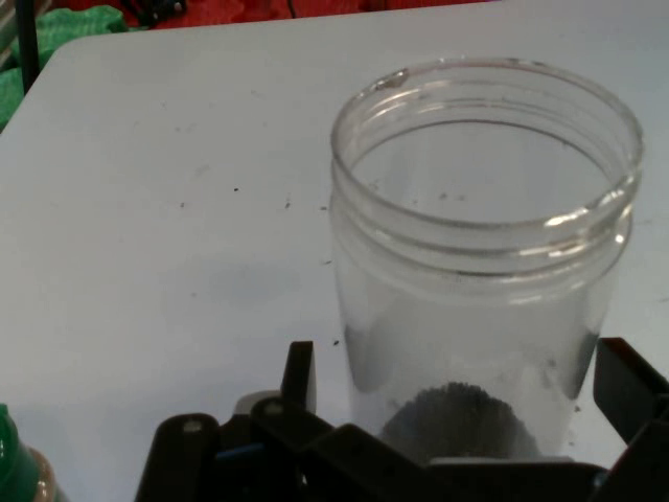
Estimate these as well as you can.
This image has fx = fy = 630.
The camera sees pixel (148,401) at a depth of 306 mm.
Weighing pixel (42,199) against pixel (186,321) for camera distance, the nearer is pixel (186,321).
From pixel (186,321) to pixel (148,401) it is 50 mm.
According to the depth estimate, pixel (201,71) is 554 mm from the camera.
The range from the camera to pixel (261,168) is 440 mm.
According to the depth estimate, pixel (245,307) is 346 mm from the camera.
